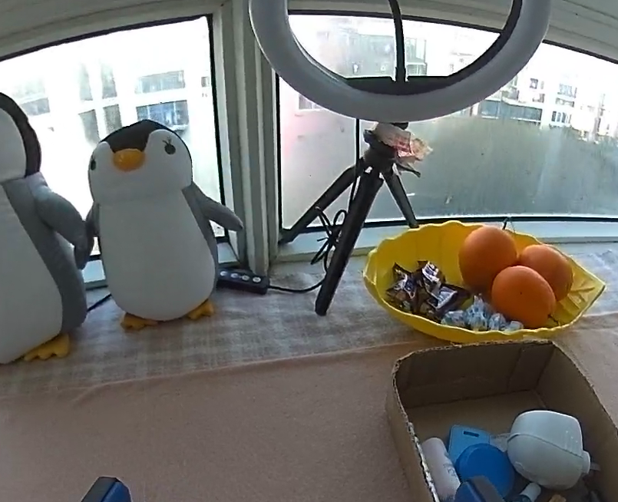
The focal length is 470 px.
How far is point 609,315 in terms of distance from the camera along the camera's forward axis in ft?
1.706

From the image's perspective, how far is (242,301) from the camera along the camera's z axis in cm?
53.2

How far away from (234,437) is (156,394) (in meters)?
0.091

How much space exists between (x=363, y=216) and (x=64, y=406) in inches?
13.97

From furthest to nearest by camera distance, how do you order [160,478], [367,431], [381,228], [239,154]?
1. [381,228]
2. [239,154]
3. [367,431]
4. [160,478]

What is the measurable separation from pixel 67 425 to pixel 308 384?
8.96 inches

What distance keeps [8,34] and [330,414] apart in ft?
1.600

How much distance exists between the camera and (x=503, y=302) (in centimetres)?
47.1

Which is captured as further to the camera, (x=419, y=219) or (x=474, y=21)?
(x=419, y=219)

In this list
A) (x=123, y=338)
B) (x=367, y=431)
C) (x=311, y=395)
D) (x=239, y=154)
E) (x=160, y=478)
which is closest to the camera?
(x=160, y=478)

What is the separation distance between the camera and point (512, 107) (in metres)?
0.595

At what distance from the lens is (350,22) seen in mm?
500

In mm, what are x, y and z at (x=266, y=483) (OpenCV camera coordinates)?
(-33, 176, 326)

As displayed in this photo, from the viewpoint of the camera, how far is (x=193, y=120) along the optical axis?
521 mm

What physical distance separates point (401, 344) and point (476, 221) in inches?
11.21

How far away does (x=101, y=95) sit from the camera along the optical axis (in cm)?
47.8

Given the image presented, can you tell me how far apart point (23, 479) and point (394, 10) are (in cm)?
51.3

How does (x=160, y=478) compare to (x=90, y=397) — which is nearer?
(x=160, y=478)

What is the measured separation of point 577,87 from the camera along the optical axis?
0.595 m

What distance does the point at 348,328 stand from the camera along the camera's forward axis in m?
0.491

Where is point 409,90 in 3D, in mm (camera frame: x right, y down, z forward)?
(92, -152, 417)

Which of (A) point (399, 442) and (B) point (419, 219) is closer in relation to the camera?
(A) point (399, 442)

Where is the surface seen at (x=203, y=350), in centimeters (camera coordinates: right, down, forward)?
(-10.6, 9.8, 45.9)
